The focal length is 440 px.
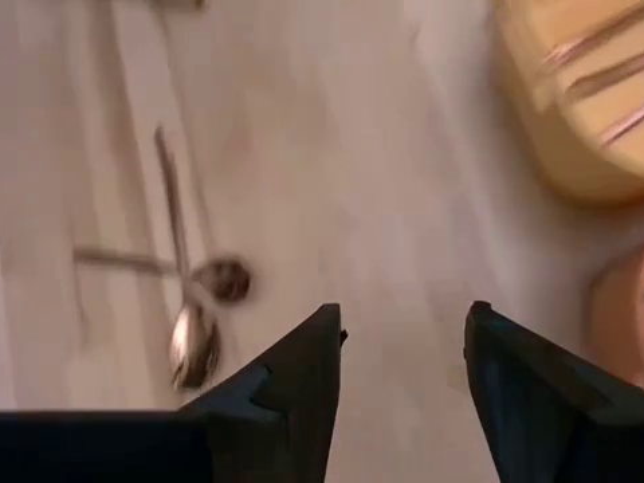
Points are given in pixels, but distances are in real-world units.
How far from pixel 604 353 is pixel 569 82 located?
0.182 metres

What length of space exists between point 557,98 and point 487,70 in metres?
0.120

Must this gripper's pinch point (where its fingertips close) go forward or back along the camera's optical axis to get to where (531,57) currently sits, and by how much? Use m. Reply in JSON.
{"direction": "forward", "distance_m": 0.106}

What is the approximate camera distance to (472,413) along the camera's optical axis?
26.8 centimetres

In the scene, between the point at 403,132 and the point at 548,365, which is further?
the point at 403,132

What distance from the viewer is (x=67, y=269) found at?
0.367 m

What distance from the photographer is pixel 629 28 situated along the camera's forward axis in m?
0.277

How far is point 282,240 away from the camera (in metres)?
0.322

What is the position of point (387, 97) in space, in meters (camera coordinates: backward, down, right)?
(-0.319, -0.107, 0.049)

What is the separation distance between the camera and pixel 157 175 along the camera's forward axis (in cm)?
35.9

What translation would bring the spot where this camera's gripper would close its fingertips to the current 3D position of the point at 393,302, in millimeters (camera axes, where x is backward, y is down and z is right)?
(-186, 23, 29)

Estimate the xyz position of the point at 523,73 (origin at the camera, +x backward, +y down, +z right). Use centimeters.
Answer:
(-23.5, -9.6, 11.5)

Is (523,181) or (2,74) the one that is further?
(2,74)

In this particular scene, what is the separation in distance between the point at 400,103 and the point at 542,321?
181 millimetres

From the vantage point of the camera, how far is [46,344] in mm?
360

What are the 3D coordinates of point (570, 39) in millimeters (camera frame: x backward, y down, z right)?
(-286, -141, 174)

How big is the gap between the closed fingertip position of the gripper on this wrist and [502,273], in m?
0.196

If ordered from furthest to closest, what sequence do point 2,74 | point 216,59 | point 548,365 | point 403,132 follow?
point 2,74 > point 216,59 > point 403,132 > point 548,365

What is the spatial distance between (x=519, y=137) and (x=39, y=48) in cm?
42.2

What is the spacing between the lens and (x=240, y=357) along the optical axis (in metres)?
0.316

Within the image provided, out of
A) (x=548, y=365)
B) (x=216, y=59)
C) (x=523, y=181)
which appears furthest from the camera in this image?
(x=216, y=59)

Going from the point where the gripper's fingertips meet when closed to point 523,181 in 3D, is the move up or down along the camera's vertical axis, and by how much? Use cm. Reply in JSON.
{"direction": "up", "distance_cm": 6.0}

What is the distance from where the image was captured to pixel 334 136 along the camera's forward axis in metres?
0.325

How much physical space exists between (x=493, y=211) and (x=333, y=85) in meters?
0.153

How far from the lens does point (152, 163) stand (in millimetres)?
362

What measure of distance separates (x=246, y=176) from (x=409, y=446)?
224 mm
